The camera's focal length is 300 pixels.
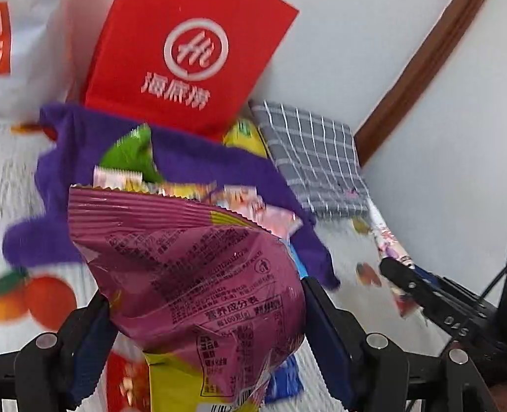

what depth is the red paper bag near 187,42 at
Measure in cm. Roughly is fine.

33 cm.

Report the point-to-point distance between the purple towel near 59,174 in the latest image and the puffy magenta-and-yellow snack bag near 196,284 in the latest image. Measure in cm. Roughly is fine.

22 cm.

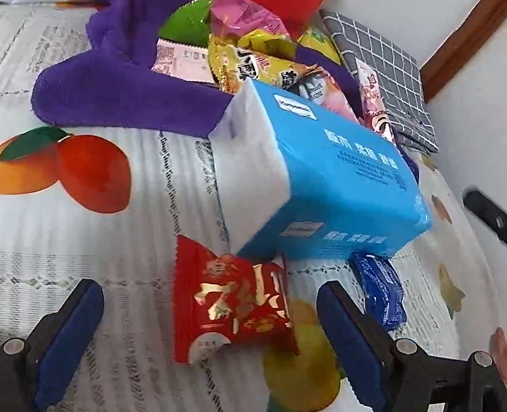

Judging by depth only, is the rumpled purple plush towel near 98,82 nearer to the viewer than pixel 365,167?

Yep.

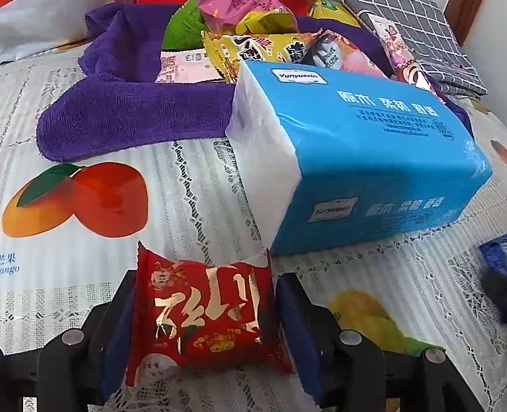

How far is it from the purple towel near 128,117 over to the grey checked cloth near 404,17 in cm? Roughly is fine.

53 cm.

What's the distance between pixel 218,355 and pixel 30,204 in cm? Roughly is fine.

12 cm.

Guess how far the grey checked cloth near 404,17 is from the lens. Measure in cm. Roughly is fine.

42 cm.

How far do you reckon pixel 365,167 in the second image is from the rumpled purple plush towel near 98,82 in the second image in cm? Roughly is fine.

16 cm.

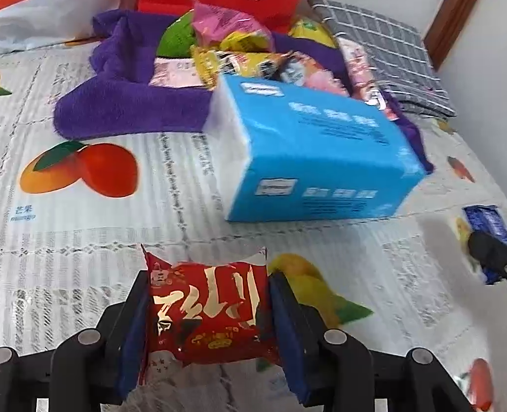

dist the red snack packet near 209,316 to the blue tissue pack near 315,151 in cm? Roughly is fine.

11 cm.

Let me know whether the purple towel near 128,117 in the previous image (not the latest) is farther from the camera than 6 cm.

Yep.

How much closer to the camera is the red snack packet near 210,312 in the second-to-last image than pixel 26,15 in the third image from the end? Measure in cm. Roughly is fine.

8 cm.

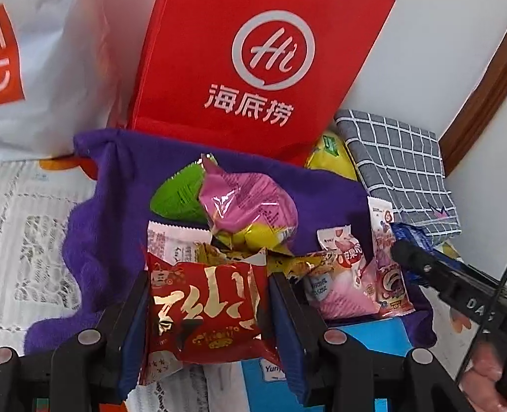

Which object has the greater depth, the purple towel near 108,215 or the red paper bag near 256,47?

The red paper bag.

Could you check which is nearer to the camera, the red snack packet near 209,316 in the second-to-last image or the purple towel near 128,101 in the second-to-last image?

The red snack packet.

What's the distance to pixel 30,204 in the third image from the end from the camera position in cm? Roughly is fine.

13 cm.

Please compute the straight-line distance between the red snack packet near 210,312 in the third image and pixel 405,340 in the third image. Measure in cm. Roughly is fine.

10 cm.

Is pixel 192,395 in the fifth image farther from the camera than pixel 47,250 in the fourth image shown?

Yep.

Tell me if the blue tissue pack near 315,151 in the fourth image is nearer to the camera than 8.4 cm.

Nope.

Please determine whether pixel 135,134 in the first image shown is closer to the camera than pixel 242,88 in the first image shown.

Yep.

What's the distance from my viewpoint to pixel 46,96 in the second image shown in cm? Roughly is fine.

13 cm.

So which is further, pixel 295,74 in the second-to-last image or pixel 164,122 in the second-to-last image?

Pixel 295,74 in the second-to-last image.

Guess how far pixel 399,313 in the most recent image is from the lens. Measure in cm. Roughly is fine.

26 cm.

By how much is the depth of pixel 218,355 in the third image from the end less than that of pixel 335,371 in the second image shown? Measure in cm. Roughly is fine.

5 cm.

